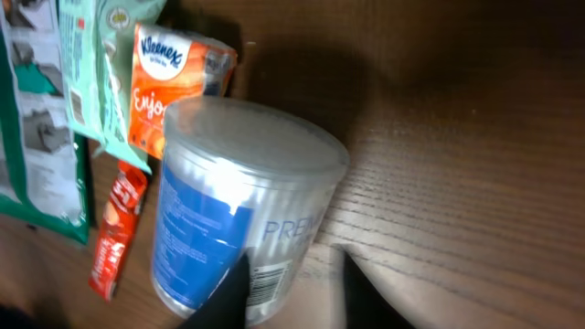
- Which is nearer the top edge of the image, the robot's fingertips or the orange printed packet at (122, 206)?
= The orange printed packet at (122, 206)
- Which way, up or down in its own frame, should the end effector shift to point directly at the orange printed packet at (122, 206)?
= down
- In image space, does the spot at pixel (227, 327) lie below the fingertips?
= Yes
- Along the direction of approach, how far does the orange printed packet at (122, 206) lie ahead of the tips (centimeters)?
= 11.8
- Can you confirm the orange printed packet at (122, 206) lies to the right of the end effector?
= No
